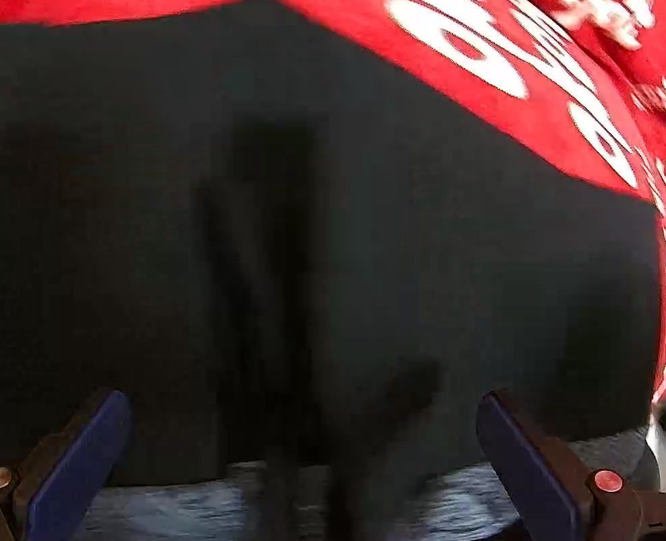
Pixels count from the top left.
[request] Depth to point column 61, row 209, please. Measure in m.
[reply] 0.101 m
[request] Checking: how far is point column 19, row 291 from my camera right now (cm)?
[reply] 9.3 cm
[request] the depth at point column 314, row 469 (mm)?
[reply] 119 mm
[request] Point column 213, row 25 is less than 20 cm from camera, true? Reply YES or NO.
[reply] YES
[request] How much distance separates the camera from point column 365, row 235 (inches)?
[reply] 5.3 in
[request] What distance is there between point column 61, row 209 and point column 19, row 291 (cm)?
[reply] 2.7 cm
